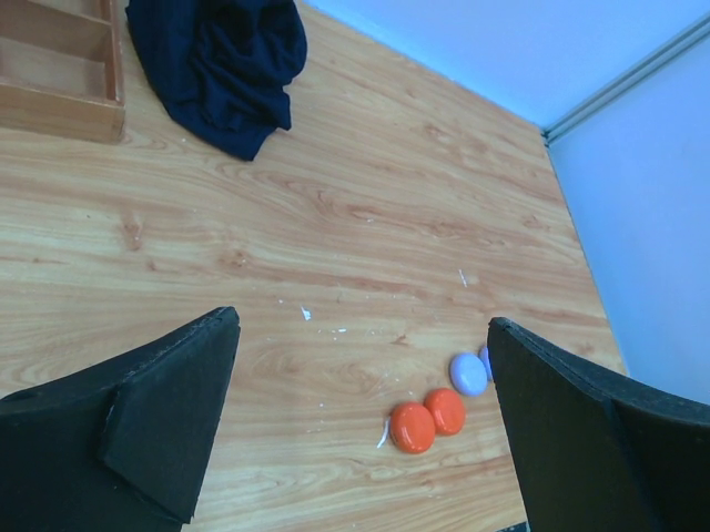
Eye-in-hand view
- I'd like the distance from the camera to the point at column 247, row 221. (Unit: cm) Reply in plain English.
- The depth is 42.5 cm.
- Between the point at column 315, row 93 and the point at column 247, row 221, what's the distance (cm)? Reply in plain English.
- 23.3 cm or so.
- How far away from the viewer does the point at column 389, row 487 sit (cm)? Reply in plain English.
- About 39.9 cm.
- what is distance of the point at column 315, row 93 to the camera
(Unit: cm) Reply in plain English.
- Somewhere near 56.2 cm.
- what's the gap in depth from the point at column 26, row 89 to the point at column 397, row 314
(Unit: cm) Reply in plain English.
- Approximately 18.7 cm.
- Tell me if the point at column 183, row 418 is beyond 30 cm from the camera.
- No.
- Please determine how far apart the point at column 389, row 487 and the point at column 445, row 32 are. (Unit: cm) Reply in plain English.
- roughly 70.8 cm
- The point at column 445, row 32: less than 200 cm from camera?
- Yes.
